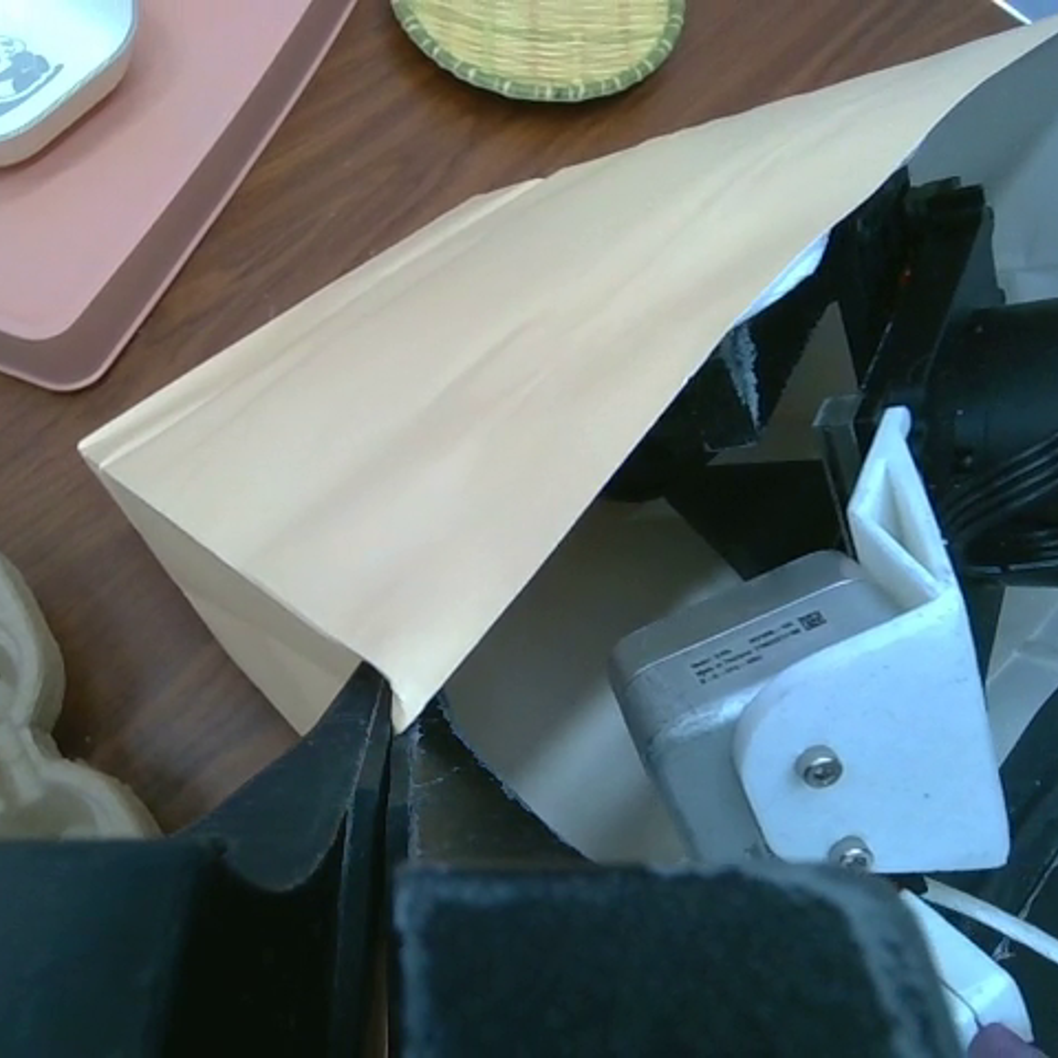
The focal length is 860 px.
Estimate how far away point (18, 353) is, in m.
0.397
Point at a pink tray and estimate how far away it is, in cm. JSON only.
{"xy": [29, 270], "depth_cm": 42.3}
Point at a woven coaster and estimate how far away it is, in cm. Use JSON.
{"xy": [525, 49], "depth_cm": 50.6}
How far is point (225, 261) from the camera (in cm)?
45.2
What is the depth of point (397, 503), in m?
0.153
